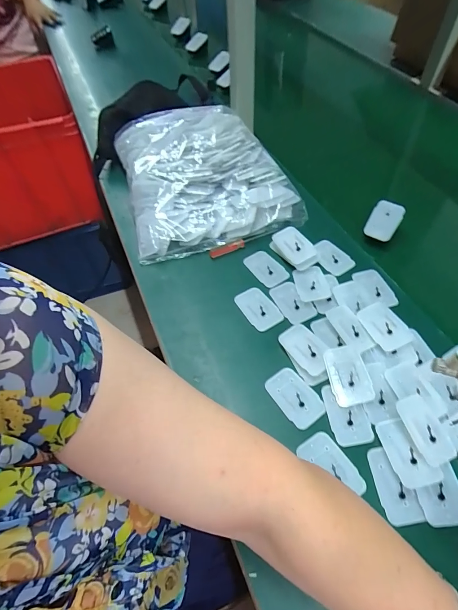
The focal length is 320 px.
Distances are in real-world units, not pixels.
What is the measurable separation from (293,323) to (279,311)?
26mm

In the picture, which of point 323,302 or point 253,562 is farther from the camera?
point 323,302

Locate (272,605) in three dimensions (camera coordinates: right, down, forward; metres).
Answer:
(0.039, 0.263, 0.270)

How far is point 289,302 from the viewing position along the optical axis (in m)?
0.455

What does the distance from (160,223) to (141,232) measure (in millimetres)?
39

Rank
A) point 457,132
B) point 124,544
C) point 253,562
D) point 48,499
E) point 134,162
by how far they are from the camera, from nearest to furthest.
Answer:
point 48,499 → point 124,544 → point 253,562 → point 134,162 → point 457,132

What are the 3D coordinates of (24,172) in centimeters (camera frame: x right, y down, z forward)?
(-59.7, -38.9, 99.7)

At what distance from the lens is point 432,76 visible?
2.635ft

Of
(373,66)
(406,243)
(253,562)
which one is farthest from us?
(406,243)

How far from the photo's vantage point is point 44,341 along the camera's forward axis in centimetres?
15.8

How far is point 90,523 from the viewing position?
0.626 ft

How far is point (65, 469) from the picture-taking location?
0.593 feet

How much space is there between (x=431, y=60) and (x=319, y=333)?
82.2 centimetres

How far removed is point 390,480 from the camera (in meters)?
0.318

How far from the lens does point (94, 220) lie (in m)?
1.157

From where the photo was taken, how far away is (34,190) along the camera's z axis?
1.055m

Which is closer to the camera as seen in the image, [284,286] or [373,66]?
[284,286]

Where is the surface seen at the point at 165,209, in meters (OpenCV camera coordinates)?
(-0.099, -0.152, 0.527)

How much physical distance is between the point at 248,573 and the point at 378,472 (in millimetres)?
159

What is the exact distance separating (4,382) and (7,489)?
0.172 ft

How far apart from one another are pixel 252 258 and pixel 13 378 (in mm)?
401

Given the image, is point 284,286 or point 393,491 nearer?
point 393,491

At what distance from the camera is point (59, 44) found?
1165mm
